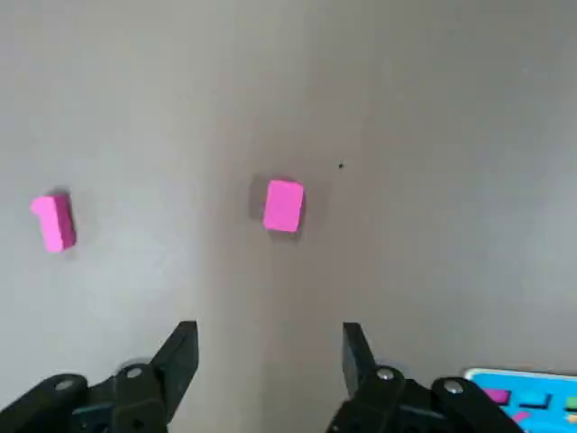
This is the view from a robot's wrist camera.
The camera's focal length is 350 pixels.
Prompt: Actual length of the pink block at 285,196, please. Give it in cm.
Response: 3.3cm.

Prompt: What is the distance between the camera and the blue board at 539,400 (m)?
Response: 0.274m.

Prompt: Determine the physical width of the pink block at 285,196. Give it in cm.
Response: 2.3cm.

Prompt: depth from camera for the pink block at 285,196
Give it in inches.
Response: 9.2in.

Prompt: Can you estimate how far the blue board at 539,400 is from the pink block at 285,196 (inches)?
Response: 10.2in.

